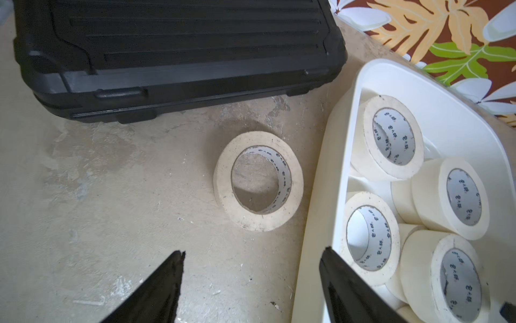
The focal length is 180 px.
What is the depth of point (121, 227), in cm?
20.1
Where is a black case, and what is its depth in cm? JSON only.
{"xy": [124, 61], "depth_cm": 16.6}
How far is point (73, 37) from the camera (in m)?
0.157
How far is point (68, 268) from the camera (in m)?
0.182
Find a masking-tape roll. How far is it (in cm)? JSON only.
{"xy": [379, 151], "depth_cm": 23.8}
